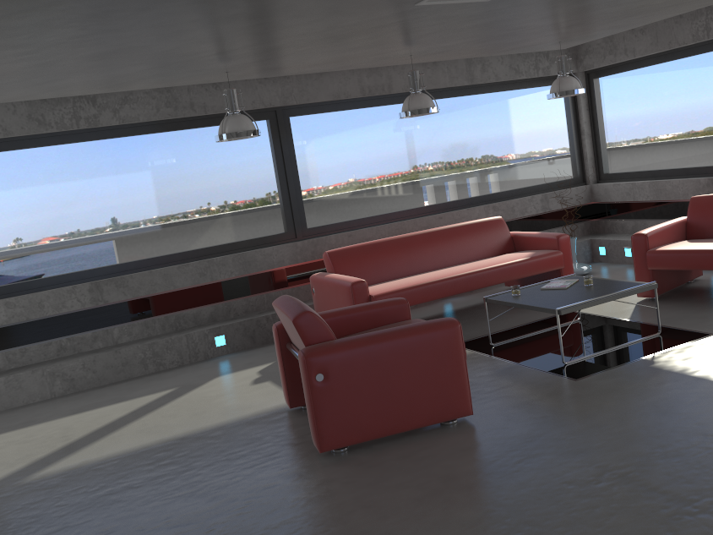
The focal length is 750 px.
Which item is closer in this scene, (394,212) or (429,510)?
(429,510)

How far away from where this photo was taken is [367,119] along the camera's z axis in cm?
876

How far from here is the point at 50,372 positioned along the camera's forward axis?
23.0 feet

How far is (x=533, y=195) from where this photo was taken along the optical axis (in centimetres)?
971

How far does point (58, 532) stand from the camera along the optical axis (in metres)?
4.09

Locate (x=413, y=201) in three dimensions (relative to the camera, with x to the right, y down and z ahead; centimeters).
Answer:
(69, -80, 909)

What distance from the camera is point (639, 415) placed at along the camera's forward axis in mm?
4468

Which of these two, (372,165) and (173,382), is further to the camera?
(372,165)

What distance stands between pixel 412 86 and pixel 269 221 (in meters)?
2.31

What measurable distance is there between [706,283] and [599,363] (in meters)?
2.69

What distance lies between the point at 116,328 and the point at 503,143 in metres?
5.27

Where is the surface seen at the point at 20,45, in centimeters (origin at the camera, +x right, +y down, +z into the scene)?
(-185, -122, 410)

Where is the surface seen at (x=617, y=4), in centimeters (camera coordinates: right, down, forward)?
(206, -207, 589)

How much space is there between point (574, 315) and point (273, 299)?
3181 mm

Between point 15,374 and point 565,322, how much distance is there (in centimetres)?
507

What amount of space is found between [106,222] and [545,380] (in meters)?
4.65

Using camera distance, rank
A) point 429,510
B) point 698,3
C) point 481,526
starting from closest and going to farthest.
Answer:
point 481,526
point 429,510
point 698,3

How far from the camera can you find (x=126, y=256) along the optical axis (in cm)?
768

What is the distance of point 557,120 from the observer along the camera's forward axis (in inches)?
392

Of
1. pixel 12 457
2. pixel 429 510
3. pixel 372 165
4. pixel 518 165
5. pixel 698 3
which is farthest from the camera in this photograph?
pixel 518 165

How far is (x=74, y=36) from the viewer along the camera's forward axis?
161 inches

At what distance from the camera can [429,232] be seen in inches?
322

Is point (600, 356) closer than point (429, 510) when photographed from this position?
No
